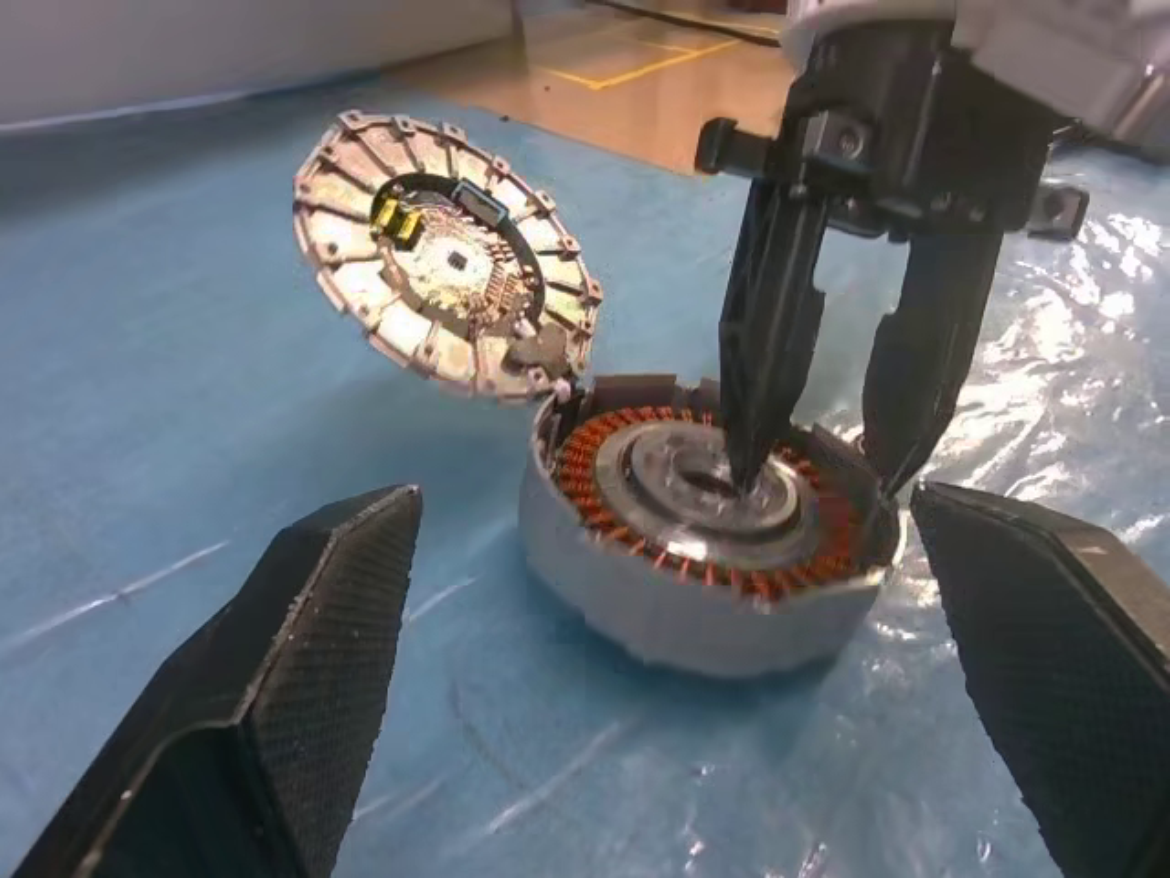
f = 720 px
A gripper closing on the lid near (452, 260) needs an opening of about 0.094 metres.
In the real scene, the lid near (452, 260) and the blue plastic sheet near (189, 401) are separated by 0.115 metres, point to point.
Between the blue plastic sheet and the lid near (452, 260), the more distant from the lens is the blue plastic sheet.
